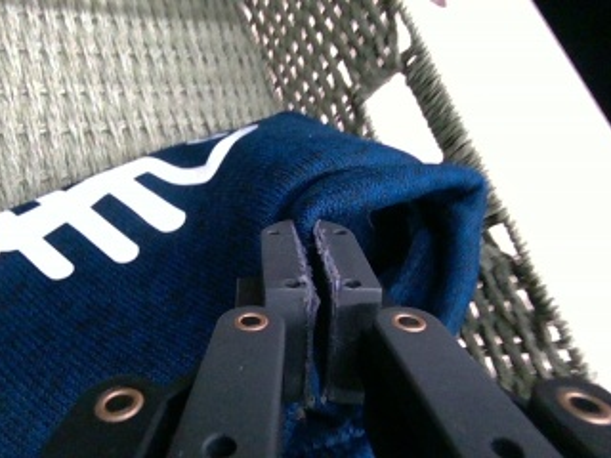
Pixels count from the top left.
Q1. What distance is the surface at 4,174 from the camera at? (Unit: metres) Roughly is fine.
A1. 0.19m

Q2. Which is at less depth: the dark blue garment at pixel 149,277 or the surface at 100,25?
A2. the dark blue garment at pixel 149,277

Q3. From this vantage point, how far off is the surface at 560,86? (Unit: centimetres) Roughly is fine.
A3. 58cm

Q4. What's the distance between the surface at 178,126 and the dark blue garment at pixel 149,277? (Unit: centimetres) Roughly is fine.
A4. 13cm

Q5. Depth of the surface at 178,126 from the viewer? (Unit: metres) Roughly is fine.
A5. 0.25m

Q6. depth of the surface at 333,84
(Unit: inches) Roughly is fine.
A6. 10in

